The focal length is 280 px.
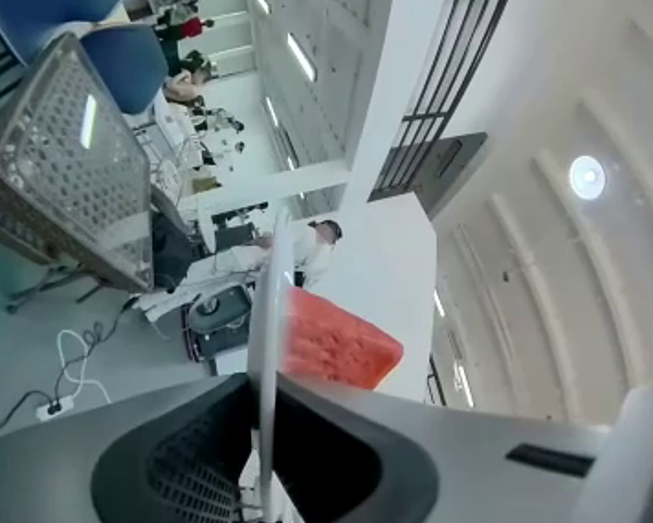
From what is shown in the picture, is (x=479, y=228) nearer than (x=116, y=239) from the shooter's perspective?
No

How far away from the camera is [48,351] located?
0.76 metres

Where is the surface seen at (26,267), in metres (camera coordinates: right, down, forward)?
(-1.203, 0.052, 0.719)

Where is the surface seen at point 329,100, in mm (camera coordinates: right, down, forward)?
(132, -2339, 3733)

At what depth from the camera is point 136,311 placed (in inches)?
64.21

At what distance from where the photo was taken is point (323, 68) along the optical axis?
11.474 feet

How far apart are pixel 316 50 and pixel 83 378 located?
4.55 m

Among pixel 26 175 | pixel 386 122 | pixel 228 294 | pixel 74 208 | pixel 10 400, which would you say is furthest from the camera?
pixel 386 122

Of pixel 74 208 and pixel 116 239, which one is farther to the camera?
pixel 116 239

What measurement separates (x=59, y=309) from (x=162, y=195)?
2.440 ft

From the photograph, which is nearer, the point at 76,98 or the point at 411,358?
the point at 76,98

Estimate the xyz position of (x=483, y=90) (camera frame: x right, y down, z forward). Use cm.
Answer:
(211.3, -207.8, 313.1)

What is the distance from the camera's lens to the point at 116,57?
70.9cm

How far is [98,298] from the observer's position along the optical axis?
1208 millimetres

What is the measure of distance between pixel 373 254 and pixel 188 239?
309.7 cm

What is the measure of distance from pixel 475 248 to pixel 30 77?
7.27 meters

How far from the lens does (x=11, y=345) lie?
0.58 meters

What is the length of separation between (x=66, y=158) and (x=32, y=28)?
0.67 m

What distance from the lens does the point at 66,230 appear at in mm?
383

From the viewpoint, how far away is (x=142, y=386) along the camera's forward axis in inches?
57.39

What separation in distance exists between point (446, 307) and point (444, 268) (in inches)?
37.91

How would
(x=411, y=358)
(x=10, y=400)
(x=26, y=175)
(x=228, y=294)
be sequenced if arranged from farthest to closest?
(x=411, y=358) → (x=228, y=294) → (x=10, y=400) → (x=26, y=175)

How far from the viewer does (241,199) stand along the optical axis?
3.09 m
